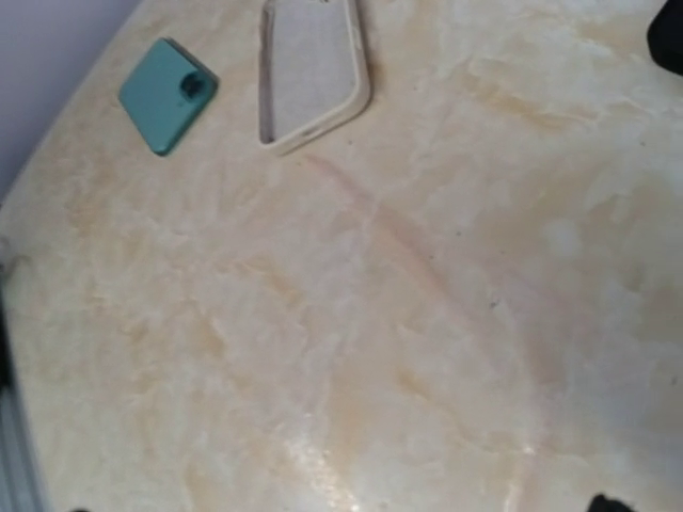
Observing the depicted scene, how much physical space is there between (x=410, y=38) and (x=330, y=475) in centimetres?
23.2

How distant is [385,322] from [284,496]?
0.092 metres

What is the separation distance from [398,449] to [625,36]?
0.205 m

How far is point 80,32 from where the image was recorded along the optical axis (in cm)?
58.8

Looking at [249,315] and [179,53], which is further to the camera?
[179,53]

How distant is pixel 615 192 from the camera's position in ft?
0.650

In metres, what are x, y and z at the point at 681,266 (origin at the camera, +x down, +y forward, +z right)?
(0.004, 0.175, 0.123)

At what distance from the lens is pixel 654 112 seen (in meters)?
0.198

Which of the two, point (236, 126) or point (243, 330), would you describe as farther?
point (236, 126)

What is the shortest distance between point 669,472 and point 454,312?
4.01 inches

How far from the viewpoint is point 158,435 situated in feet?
0.976

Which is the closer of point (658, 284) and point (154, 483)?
point (658, 284)

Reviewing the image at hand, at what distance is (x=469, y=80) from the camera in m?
0.259

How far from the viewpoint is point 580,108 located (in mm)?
219

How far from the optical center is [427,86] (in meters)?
0.273

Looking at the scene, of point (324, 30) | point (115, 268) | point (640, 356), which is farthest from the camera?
point (115, 268)

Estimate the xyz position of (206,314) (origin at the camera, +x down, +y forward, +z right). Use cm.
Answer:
(3.3, 30.9, -7.5)

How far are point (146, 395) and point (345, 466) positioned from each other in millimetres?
151

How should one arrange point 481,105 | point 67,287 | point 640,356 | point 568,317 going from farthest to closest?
point 67,287, point 481,105, point 568,317, point 640,356

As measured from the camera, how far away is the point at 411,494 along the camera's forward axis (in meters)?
0.203

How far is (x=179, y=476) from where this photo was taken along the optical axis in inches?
10.91

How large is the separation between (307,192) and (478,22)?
0.129m

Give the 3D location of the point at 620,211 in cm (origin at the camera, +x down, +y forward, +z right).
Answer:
(-1.7, 19.4, 10.9)
